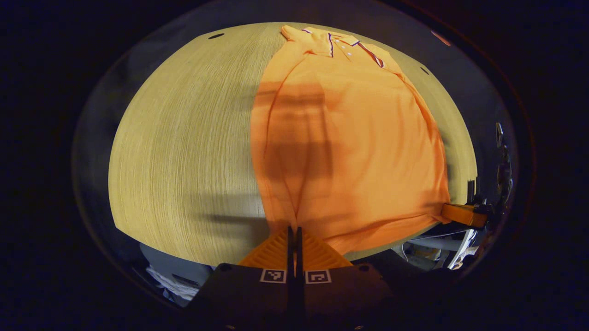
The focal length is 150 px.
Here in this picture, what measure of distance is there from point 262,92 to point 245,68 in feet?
0.240

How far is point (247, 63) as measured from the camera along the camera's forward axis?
17.6 cm

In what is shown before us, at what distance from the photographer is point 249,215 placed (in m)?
0.140

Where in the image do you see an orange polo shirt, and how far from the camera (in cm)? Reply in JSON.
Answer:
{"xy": [350, 138], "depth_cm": 16.4}

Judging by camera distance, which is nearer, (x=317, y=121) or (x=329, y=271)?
(x=329, y=271)

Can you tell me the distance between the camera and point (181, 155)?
0.458 ft

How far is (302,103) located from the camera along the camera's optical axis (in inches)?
6.47

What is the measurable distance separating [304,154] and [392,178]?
0.124m

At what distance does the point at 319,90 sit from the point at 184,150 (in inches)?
7.56

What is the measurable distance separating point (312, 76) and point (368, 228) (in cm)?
24.2

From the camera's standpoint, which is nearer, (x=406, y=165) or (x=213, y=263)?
(x=213, y=263)

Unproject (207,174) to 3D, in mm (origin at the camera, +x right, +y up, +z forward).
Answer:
(-95, -11, 141)

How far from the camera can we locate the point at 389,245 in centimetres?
15.1

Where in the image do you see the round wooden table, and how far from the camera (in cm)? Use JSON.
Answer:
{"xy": [184, 138], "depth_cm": 14.4}

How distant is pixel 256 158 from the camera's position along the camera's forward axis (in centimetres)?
15.0

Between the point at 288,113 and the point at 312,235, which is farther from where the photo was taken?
the point at 288,113

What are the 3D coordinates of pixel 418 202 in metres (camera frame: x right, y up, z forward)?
(0.193, -0.063, 0.162)

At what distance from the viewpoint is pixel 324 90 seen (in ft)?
0.564

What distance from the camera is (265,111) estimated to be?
0.159 meters
